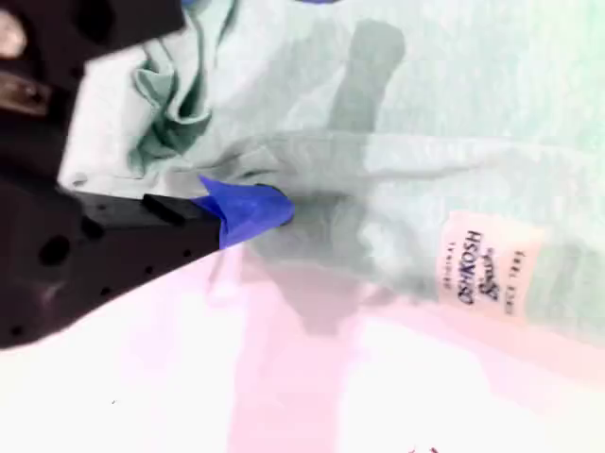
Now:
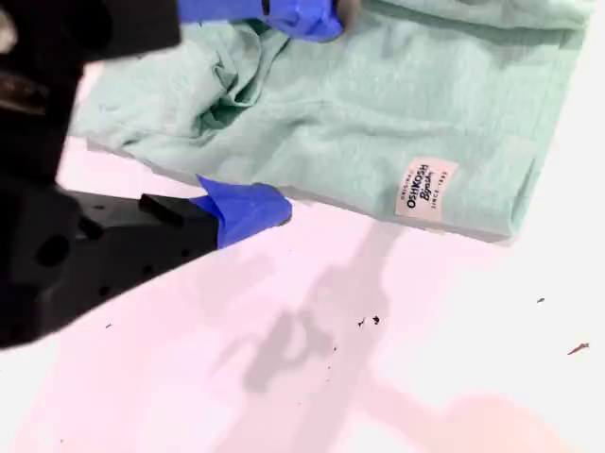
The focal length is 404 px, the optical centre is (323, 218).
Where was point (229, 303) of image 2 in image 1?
[247, 399]
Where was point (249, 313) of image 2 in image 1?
[272, 416]
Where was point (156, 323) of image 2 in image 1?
[176, 405]
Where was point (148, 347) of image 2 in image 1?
[175, 430]
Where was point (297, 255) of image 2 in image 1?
[317, 353]
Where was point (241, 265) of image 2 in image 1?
[252, 354]
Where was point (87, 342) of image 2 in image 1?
[118, 410]
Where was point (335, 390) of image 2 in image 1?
out of view
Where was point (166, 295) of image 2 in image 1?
[180, 376]
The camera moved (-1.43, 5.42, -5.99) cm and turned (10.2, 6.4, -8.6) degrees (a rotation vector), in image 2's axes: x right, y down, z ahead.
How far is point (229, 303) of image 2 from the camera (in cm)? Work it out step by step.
In image 1: (247, 399)
Lens distortion: too large to triangulate
Estimated depth ~ 20.5 cm
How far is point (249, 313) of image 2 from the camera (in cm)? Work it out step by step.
In image 1: (272, 416)
Lens distortion: too large to triangulate
Estimated depth ~ 19.8 cm
